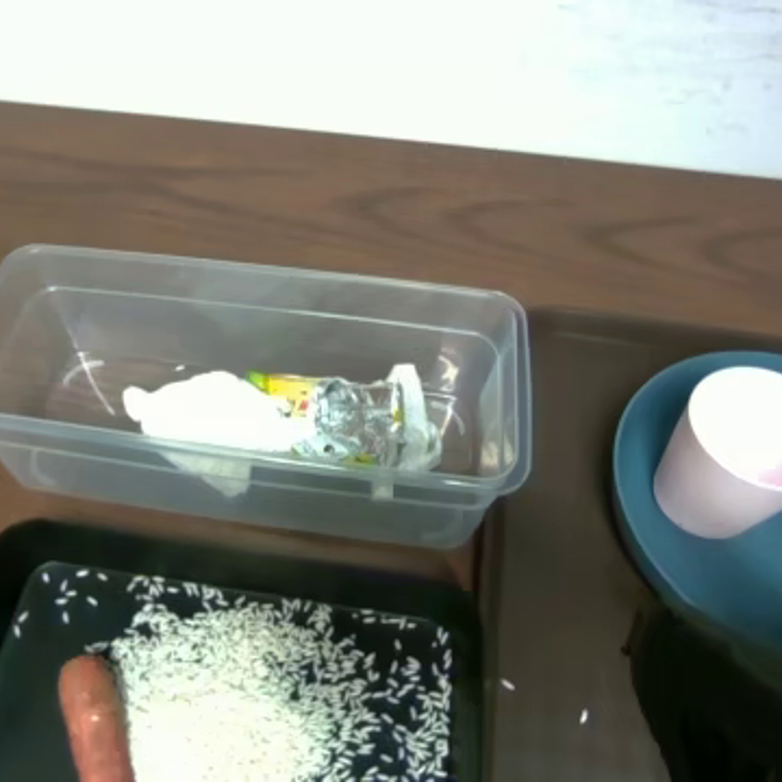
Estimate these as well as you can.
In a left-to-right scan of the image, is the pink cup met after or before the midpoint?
After
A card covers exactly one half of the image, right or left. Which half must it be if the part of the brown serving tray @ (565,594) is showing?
Left
